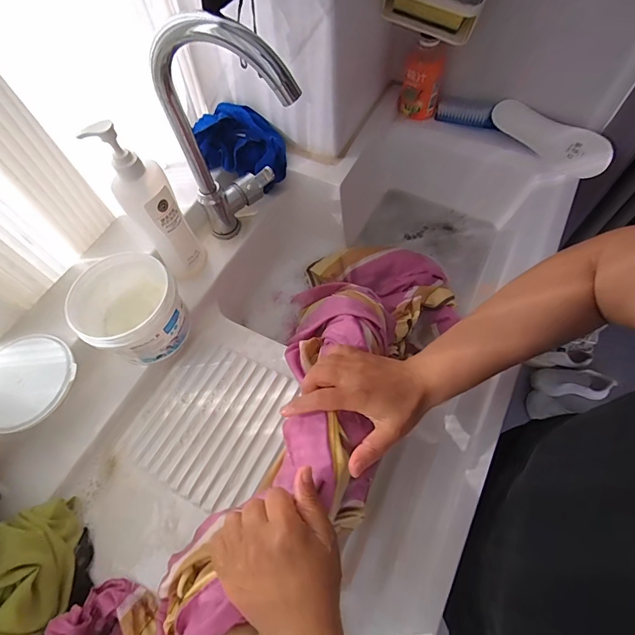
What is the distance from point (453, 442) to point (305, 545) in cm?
23.9

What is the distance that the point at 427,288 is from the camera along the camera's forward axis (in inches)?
26.47

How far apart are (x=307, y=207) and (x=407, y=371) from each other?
405 millimetres

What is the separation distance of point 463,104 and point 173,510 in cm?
78.8

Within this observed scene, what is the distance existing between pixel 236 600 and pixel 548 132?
777mm

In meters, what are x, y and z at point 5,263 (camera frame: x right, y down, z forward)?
(-0.401, -0.070, 0.487)

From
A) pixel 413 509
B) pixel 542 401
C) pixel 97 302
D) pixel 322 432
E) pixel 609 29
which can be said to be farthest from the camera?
pixel 542 401

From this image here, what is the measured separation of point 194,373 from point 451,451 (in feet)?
1.162

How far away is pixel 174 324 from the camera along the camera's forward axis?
1.640 feet

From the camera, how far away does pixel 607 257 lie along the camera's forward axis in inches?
12.91

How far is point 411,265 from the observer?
70.1cm

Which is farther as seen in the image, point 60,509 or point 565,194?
point 565,194

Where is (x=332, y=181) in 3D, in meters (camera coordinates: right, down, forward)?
(0.025, -0.228, 0.634)

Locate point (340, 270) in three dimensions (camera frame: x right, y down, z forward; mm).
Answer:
(43, -89, 709)

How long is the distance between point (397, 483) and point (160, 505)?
11.12 inches

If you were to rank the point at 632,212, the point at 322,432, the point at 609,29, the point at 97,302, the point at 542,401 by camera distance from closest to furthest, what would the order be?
the point at 322,432, the point at 97,302, the point at 609,29, the point at 632,212, the point at 542,401

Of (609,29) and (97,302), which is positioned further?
(609,29)

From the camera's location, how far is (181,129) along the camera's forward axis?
475 mm

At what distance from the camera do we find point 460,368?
0.373 meters

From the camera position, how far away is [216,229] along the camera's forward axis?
0.628m

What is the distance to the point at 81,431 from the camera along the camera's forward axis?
63.4 centimetres

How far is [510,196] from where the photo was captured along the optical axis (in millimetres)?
703

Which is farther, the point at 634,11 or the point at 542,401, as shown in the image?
the point at 542,401
